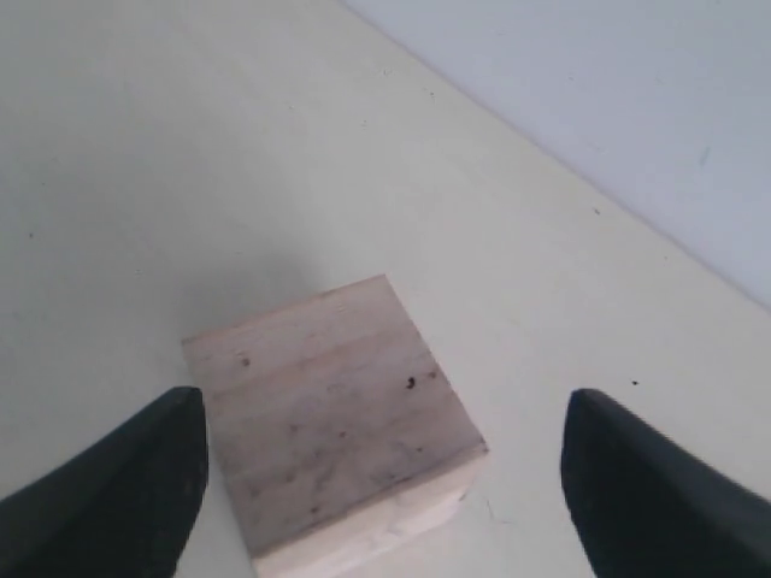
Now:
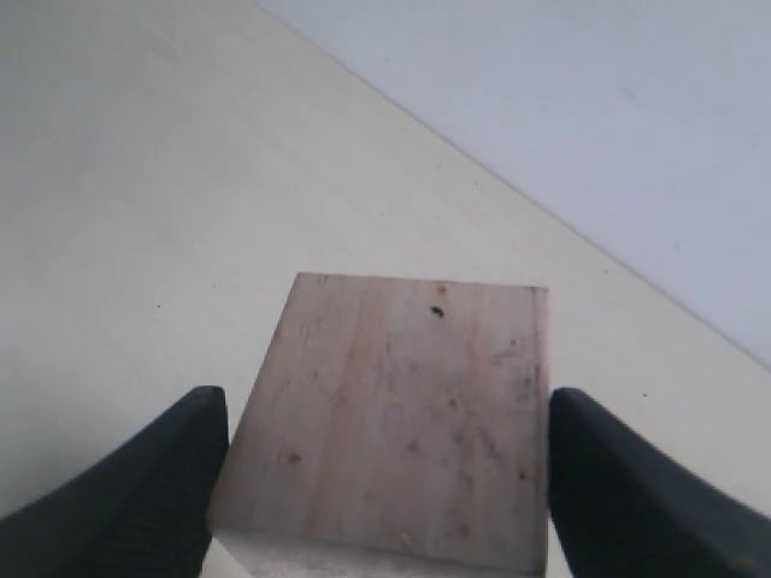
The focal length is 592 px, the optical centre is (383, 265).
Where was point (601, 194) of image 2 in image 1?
[589, 82]
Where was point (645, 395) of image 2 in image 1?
[635, 384]
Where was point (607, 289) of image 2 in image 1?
[594, 233]
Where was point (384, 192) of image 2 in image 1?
[298, 87]
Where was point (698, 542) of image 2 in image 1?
on the gripper
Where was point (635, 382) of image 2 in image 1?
[620, 361]
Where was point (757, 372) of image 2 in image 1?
out of view
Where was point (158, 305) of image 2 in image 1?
out of view
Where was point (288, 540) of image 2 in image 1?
moved
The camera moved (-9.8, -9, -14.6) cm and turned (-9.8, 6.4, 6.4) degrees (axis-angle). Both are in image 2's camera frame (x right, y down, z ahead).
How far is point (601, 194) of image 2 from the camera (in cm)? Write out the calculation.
Match in image 1: (589, 82)
Lens distortion: small
Without the rotation = (589, 82) rotated by (9.8, -6.4, -6.4) degrees = (501, -48)
Shift in y = -48 - 194 = -242 px
Pixels from centre = -48 - 265 = -313 px
Depth = (focal length × move down - pixels from centre × move ahead) / shift = (592 × (-9) - (-313) × (-14.6)) / (-242) = (-5328 - 4569.8) / (-242) = -9897.8 / (-242) = 40.9 cm
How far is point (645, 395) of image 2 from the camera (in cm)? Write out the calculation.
Match in image 1: (635, 384)
Lens distortion: small
Without the rotation = (635, 384) rotated by (9.8, -6.4, -6.4) degrees = (562, 255)
Shift in y = 255 - 395 = -140 px
Pixels from centre = 255 - 265 = -10 px
Depth = (focal length × move down - pixels from centre × move ahead) / shift = (592 × (-9) - (-10) × (-14.6)) / (-140) = (-5328 - 146) / (-140) = -5474 / (-140) = 39.1 cm
